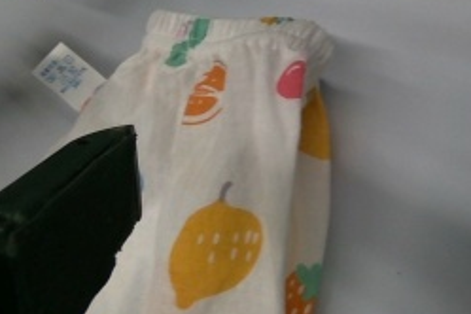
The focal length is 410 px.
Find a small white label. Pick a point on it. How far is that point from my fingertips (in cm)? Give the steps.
Where the fingertips would meet: at (330, 131), depth ≈ 11.2 cm
Small white label: at (67, 74), depth ≈ 20.1 cm
Forward = object depth - fingertip depth = 20.1 - 11.2 = 8.9 cm
Right of the fingertips ≈ -12.2 cm
Down from the fingertips ≈ -2.3 cm
Straight-line distance = sqrt(forward^2 + right^2 + down^2) = sqrt(8.9^2 + (-12.2)^2 + (-2.3)^2) = 15.3 cm
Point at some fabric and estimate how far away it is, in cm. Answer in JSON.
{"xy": [214, 93], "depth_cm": 15.0}
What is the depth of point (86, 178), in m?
0.066
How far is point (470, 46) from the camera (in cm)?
15.8
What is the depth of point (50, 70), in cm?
19.9
